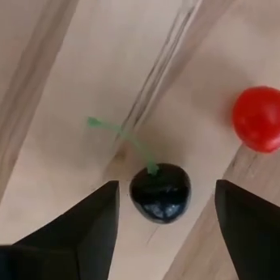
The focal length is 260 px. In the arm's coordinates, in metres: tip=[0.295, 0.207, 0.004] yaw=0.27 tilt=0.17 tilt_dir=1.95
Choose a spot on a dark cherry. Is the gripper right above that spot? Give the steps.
Dark cherry: at (159, 192)
Where the gripper would land: (171, 190)
Error right in the picture ≈ -0.006 m
Error up in the picture ≈ 0.002 m
Picture right, in the arm's axes = (cos(yaw), sin(yaw)) = (cos(0.27), sin(0.27)) = (0.964, 0.267)
Picture up, in the arm's axes = (-sin(yaw), cos(yaw)) = (-0.267, 0.964)
Move = error right × picture right + error up × picture up = -0.006 × (0.964, 0.267) + 0.002 × (-0.267, 0.964) = (-0.006, 0.000) m
New position = tip + move = (0.295, 0.207) + (-0.006, 0.000) = (0.289, 0.207) m
Length of the move = √((-0.006)² + 0.000²) = 0.006 m
Lined up (within 0.02 m)? 0.006 < 0.02, so yes
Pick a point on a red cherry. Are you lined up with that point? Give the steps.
Red cherry: at (266, 118)
Where the gripper would land: (171, 190)
Error right in the picture ≈ 0.034 m
Error up in the picture ≈ 0.031 m
Picture right, in the arm's axes = (cos(yaw), sin(yaw)) = (cos(0.27), sin(0.27)) = (0.964, 0.267)
Picture up, in the arm's axes = (-sin(yaw), cos(yaw)) = (-0.267, 0.964)
Move = error right × picture right + error up × picture up = 0.034 × (0.964, 0.267) + 0.031 × (-0.267, 0.964) = (0.024, 0.039) m
New position = tip + move = (0.295, 0.207) + (0.024, 0.039) = (0.319, 0.246) m
Length of the move = √(0.024² + 0.039²) = 0.046 m
Lined up (within 0.02 m)? 0.046 ≥ 0.02, so no
